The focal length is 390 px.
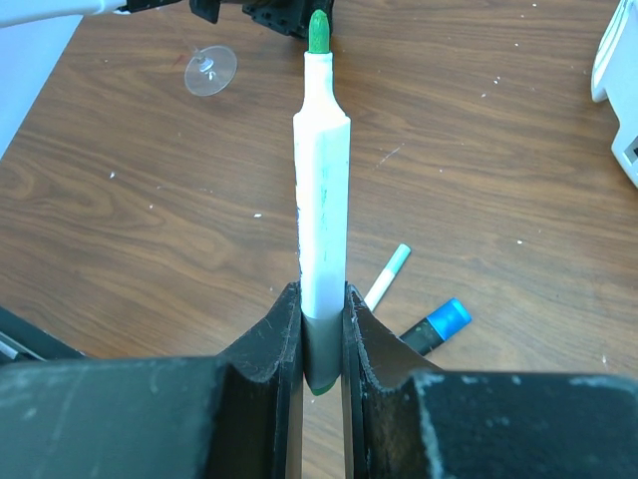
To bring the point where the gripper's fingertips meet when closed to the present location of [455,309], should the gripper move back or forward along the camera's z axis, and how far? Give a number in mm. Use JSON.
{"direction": "forward", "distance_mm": 205}

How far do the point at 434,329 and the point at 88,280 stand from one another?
0.422m

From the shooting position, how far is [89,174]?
0.540 m

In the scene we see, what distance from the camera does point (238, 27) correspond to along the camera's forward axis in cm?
54.2

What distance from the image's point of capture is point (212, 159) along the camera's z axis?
49.1cm

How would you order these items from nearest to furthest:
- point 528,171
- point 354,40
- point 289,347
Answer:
point 289,347 → point 528,171 → point 354,40

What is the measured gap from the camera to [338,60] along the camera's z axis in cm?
48.2

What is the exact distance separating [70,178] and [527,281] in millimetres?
593

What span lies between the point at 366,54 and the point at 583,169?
0.898 ft

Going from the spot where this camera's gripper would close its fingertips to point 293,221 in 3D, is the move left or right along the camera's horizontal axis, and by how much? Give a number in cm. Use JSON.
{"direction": "left", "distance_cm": 3.6}

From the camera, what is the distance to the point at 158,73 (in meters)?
0.559

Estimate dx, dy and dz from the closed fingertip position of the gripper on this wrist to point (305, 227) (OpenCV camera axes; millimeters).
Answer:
(-4, -23, -52)

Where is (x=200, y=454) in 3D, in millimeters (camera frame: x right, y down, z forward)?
(-11, 18, 33)

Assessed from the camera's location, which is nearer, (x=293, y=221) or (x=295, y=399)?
(x=295, y=399)

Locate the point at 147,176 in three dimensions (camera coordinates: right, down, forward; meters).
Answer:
(-0.236, -0.091, 0.512)

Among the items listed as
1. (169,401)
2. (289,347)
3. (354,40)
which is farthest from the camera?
(354,40)

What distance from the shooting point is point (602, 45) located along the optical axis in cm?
35.9

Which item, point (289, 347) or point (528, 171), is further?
point (528, 171)

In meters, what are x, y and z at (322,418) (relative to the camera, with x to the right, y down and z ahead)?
(-0.004, 0.166, 0.374)

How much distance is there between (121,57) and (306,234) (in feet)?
2.117

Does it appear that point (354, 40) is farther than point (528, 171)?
Yes

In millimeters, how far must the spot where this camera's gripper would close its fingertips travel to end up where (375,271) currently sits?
255

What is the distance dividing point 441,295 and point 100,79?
58.4cm

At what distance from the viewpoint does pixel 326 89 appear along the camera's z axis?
8.3cm

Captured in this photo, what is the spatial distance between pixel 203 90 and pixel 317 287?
501 millimetres

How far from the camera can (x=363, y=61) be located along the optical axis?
47.2 cm

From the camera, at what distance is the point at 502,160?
0.396m
